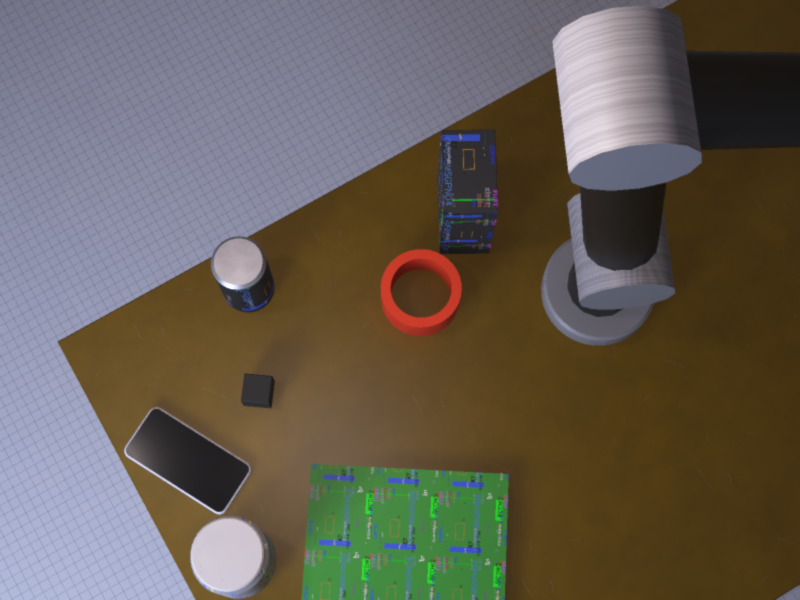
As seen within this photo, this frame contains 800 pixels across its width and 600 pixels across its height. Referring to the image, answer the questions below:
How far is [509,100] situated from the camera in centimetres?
178.6

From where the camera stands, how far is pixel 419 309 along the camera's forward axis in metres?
1.714

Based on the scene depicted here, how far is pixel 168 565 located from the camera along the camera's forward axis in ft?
7.530

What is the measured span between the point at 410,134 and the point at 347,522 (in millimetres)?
1038

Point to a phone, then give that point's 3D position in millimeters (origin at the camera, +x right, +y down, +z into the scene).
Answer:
[188,460], at (-260, 197, 1657)

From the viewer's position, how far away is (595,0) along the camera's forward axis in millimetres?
2561

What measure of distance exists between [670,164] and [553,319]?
2.012 ft

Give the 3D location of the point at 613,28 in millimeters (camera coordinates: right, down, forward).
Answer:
(169, -215, 1067)

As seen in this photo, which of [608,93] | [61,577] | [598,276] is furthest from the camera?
[61,577]

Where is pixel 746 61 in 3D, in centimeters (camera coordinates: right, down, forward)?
(29.1, -20.0, 113.3)

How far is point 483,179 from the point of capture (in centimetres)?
157.8

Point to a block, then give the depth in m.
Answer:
(257,390), 1.652 m

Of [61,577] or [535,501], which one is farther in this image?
[61,577]

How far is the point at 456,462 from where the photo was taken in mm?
1665

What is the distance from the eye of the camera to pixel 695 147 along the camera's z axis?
106.5 centimetres

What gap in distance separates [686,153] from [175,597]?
1490mm

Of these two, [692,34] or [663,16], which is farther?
[692,34]

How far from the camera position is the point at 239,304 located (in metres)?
1.670

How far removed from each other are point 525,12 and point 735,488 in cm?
120.0
